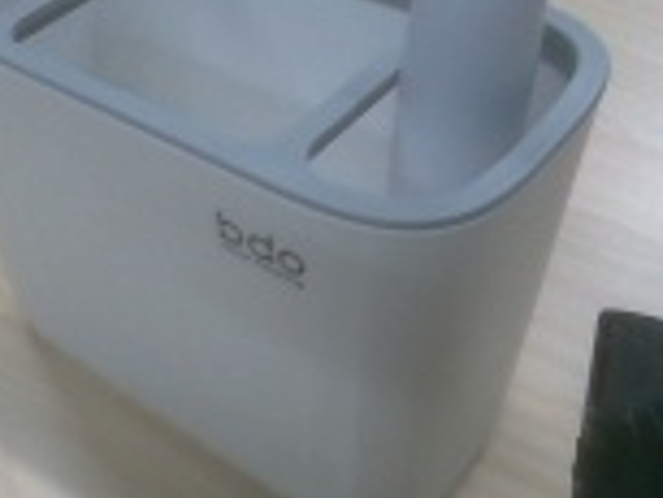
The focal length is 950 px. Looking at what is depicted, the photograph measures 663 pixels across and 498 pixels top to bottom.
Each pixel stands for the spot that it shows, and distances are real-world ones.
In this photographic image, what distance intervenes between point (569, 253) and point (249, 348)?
143mm

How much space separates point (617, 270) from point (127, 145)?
7.12 inches

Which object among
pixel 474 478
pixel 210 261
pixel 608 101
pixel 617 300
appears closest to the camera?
pixel 210 261

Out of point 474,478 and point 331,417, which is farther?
point 474,478

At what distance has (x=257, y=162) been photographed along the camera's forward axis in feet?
0.53

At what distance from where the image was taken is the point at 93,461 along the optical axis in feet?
0.81

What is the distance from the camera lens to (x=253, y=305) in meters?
0.19

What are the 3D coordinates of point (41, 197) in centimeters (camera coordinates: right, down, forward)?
(-6.9, -1.2, 21.6)

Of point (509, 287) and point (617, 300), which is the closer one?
point (509, 287)

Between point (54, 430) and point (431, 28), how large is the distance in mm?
156

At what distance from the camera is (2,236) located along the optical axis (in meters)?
0.24

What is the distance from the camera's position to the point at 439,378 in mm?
190

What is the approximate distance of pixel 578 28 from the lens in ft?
0.63

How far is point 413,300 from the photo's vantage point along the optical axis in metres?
0.17

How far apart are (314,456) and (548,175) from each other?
8.4cm

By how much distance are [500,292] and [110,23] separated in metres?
0.11

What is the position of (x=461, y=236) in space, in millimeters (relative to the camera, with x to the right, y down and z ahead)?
(20, -2, 157)

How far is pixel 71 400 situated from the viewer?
261mm

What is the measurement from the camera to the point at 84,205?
8.01 inches

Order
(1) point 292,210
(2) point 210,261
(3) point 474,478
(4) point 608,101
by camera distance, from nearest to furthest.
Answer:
(1) point 292,210 → (2) point 210,261 → (3) point 474,478 → (4) point 608,101

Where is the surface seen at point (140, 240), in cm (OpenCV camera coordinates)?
(-4.1, -0.2, 19.8)

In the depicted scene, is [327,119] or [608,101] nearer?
[327,119]

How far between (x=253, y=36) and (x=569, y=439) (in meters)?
0.14
